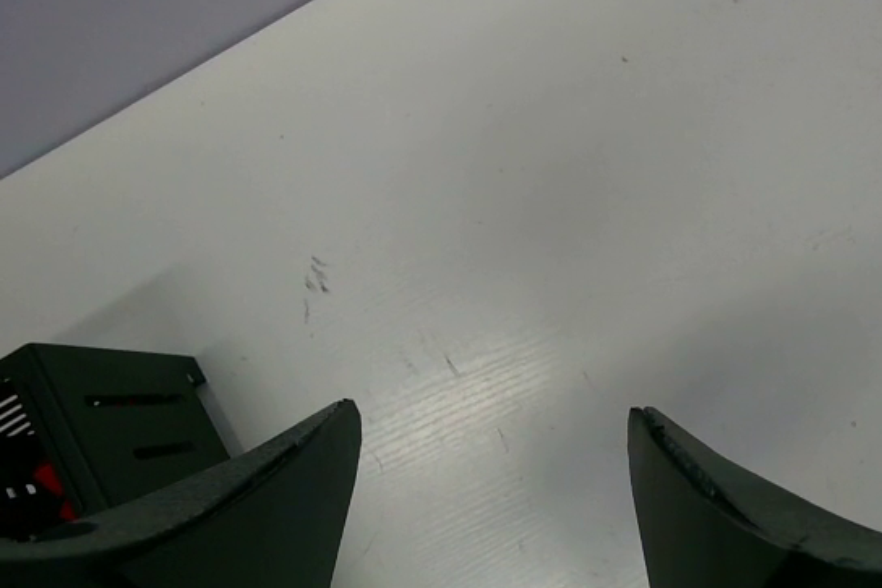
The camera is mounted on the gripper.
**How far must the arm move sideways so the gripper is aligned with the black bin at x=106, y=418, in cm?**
19.5 left

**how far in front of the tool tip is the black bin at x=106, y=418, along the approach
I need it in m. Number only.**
0.082

